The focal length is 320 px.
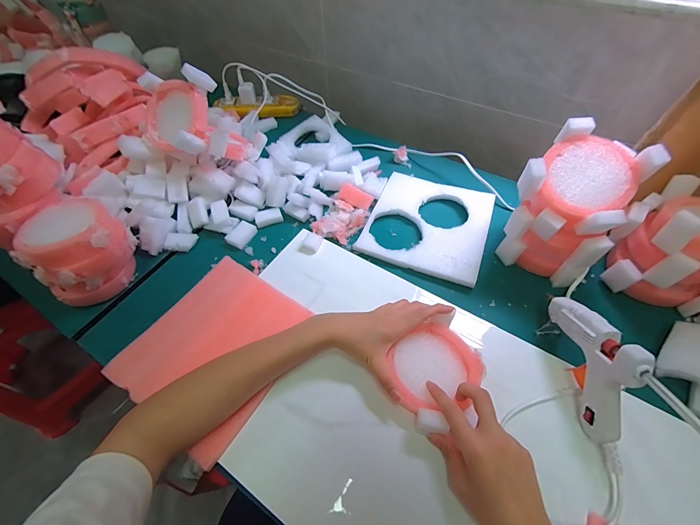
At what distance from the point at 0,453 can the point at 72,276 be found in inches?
45.80

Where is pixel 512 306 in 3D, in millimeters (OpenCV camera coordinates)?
(215, 59, 437)

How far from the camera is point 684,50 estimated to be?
0.46 metres

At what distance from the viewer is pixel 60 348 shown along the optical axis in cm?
123.8

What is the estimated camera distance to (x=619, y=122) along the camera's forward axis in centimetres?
54.7

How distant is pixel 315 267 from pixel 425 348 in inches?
7.40

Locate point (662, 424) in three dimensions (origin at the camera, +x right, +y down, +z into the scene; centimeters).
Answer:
(31.3, 16.3, 33.5)

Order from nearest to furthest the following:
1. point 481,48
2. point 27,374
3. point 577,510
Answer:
point 577,510 → point 481,48 → point 27,374

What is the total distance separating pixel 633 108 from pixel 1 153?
2.896 feet

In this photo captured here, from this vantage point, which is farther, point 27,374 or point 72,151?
point 27,374

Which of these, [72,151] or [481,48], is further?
[481,48]

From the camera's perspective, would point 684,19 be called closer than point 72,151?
Yes

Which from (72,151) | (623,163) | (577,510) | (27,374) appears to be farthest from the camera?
(27,374)

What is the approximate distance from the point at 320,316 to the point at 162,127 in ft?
1.30

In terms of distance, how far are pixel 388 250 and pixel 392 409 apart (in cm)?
21.7

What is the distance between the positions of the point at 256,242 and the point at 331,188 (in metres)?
0.16

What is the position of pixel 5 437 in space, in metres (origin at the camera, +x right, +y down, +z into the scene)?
(-1.118, 0.567, 1.022)

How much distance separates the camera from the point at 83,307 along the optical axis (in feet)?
1.42

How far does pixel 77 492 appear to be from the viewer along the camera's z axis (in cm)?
23.3

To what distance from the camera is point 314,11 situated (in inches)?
27.38

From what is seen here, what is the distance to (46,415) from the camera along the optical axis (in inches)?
37.76

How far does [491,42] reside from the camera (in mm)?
561

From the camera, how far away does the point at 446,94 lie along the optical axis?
668 mm
